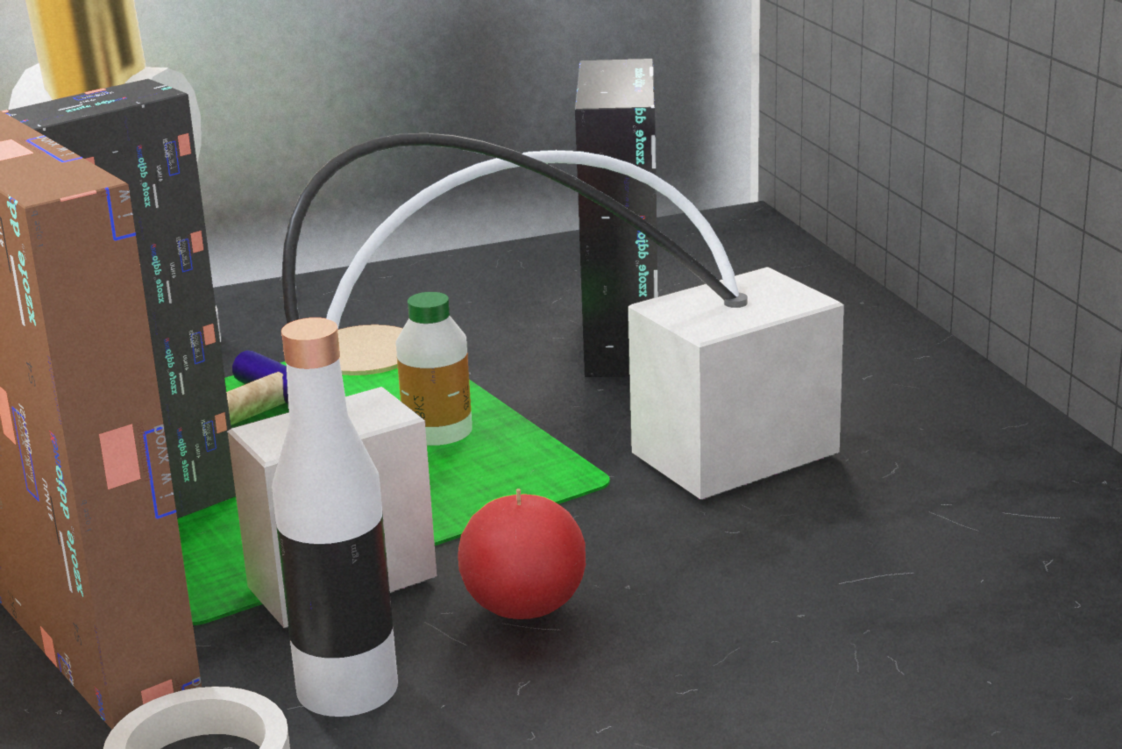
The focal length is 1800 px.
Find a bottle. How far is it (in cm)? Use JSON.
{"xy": [331, 537], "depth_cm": 99.0}
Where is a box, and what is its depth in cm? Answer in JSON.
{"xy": [604, 236], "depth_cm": 139.6}
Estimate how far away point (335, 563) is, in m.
1.00
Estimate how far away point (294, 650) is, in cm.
103.6
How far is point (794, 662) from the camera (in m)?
1.07
